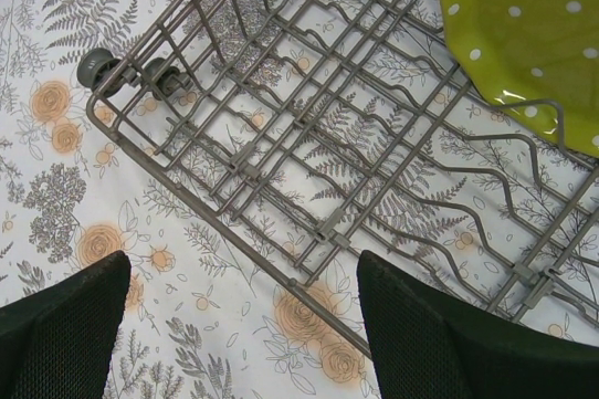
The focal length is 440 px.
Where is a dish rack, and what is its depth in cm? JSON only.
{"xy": [295, 105], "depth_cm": 34.3}
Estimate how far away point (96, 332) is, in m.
0.116
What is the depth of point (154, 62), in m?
0.325
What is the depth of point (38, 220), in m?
0.370
